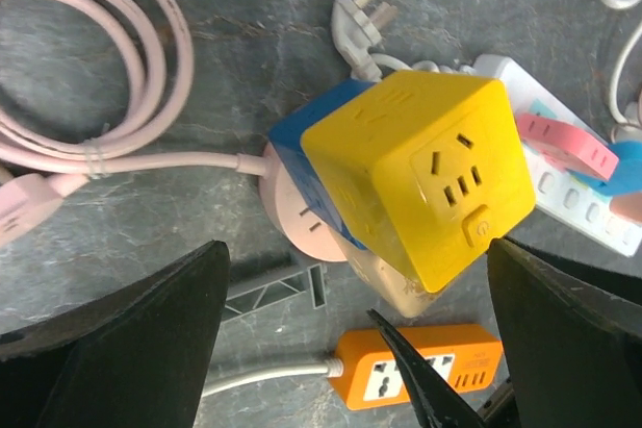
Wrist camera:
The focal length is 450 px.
### Answer left or right: which side of the hand is the grey bracket on in the photo?
left

### Is the grey bracket positioned nearer to the camera than the yellow cube adapter, or farther away from it? Answer with closer or farther.
farther

### The white power strip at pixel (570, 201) is staying where it is; to get the yellow cube adapter there, must it go farther from the camera or closer to it?
farther

### To place the white power strip at the grey bracket, would a person move it down or up in the picture?
down

### What direction should the gripper shift laterally to get farther from the yellow cube adapter?
left

### hey, quick one: which side does the white power strip need to scoot toward to be centred horizontally in the picture?
left

### Compared to the yellow cube adapter, is the grey bracket down or up on screen?
down

